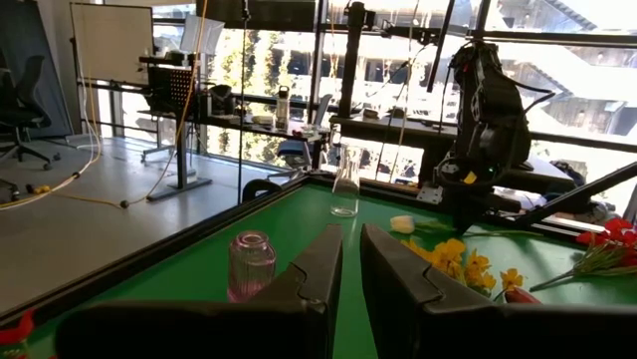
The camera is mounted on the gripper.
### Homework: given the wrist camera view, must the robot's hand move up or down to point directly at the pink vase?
Shift down.

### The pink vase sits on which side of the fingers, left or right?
Left, judging by the image.

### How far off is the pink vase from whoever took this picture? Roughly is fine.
About 33 cm from the camera.

